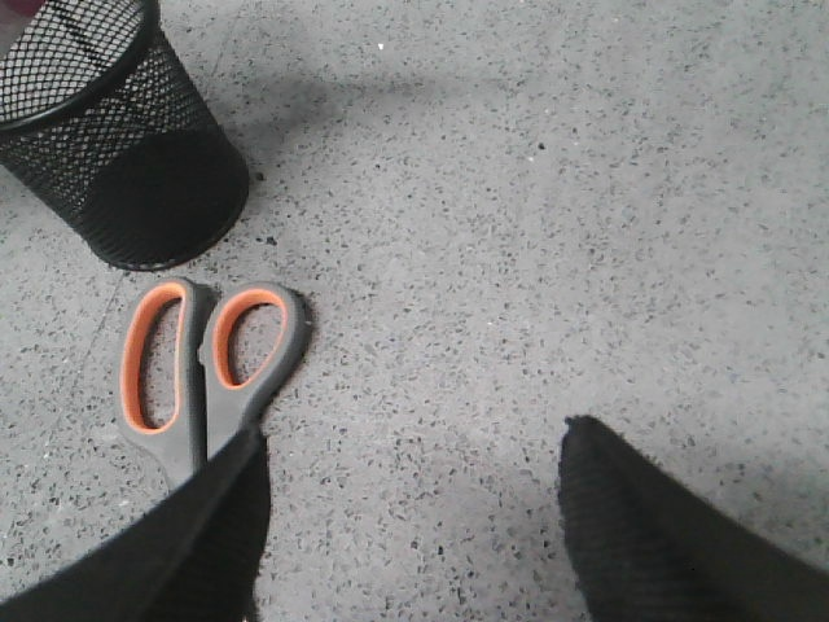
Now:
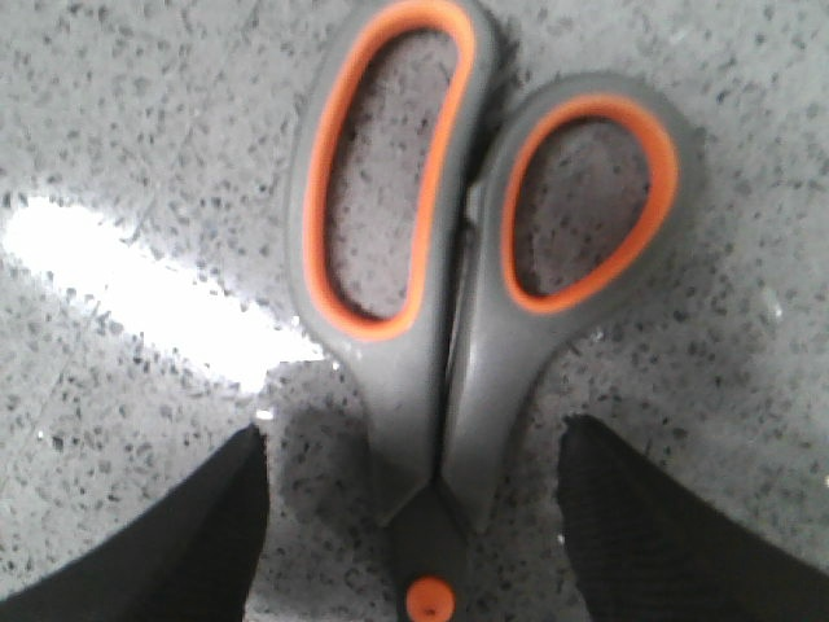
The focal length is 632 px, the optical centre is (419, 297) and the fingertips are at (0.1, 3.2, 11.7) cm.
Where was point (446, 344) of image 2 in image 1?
[203, 425]
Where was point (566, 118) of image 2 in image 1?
[241, 304]
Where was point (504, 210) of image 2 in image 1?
[213, 350]
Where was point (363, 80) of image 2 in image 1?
[151, 328]
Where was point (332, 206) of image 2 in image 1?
[144, 387]
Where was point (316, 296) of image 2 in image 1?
[132, 423]
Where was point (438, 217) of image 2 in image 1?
[182, 365]
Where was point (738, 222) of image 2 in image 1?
[341, 322]
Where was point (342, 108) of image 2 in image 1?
[139, 339]
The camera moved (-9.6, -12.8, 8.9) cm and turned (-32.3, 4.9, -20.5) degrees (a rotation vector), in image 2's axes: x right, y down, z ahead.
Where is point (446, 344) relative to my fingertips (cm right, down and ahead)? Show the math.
Same point in image 1: (203, 425)
Lens distortion: small
Without the rotation = (203, 425) rotated by (32.3, -4.9, 20.5) degrees = (153, -48)
Disparity in y = -48 − 344 = -392 px
Pixels from centre = -48 − 297 = -345 px
Depth = (focal length × move down − pixels from centre × move ahead) ÷ disparity = (632 × (-12.8) − (-345) × 8.9) ÷ (-392) = (-8089.6 − (-3070.5)) ÷ (-392) = -5019.1 ÷ (-392) = 12.8 cm
Right of the camera = (x − centre x) × depth ÷ focal length = (446 − 419) × 12.8 ÷ 632 = 0.5 cm
Down from the camera = (y − centre y) × depth ÷ focal length = (344 − 297) × 12.8 ÷ 632 = 1.0 cm
Offset = (right, down, depth) − fingertips = (0.5, 1.0, 12.8) − (0.1, 3.2, 11.7) = (0.4, -2.2, 1.1) cm
Between the fingers? no
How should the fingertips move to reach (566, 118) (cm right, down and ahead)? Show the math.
Same point in image 1: (241, 304)
Lens distortion: small
Without the rotation = (241, 304) rotated by (32.3, -4.9, 20.5) degrees = (222, -189)
Disparity in x = 222 − 566 = -344 px
Pixels from centre = 222 − 419 = -197 px
Depth = (focal length × move right − pixels from centre × move ahead) ÷ disparity = (632 × (-9.6) − (-197) × 8.9) ÷ (-344) = (-6067.2 − (-1753.3)) ÷ (-344) = -4313.9 ÷ (-344) = 12.5 cm
Right of the camera = (x − centre x) × depth ÷ focal length = (566 − 419) × 12.5 ÷ 632 = 2.9 cm
Down from the camera = (y − centre y) × depth ÷ focal length = (118 − 297) × 12.5 ÷ 632 = -3.5 cm
Offset = (right, down, depth) − fingertips = (2.9, -3.5, 12.5) − (0.1, 3.2, 11.7) = (2.8, -6.7, 0.8) cm
Between the fingers? no
